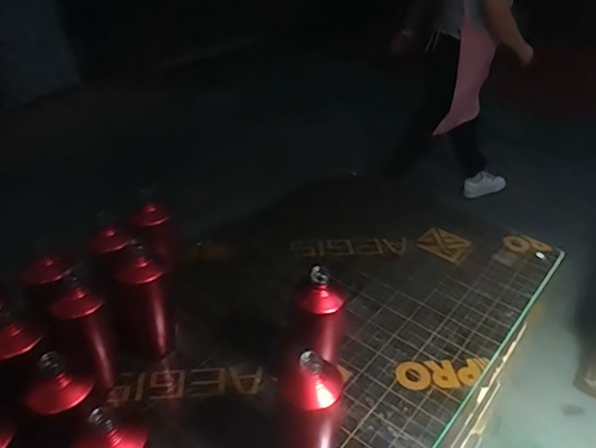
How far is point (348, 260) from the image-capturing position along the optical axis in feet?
3.58

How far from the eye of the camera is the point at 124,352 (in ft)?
2.69

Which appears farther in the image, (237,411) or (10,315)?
(237,411)

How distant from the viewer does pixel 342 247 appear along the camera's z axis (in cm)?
112.3

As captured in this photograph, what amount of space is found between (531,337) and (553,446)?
18.35 inches

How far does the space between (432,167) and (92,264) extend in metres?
1.92

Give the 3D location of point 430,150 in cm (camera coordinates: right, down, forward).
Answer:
(59.9, -33.5, 236.1)

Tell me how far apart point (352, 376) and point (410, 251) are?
37.1 centimetres

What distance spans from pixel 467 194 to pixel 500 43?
78.8cm

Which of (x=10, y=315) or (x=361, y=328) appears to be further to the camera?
(x=361, y=328)

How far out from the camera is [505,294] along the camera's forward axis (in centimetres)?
101.1

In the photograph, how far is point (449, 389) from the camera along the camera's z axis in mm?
836

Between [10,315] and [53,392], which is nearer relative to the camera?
[53,392]

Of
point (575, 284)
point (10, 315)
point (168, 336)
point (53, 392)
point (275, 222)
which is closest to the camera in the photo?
point (53, 392)

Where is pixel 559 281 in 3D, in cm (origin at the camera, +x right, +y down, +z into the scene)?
(119.7, 26.2, 238.1)

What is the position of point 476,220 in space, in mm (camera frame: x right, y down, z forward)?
(955, -20, 2782)

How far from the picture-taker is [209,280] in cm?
111.7

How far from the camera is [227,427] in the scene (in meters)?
0.77

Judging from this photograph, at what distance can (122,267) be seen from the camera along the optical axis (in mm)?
793

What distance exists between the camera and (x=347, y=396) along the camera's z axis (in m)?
0.81

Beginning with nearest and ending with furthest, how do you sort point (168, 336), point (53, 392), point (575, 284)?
point (53, 392)
point (168, 336)
point (575, 284)

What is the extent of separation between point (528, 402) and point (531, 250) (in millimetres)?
843

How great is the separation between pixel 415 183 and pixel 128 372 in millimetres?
1843
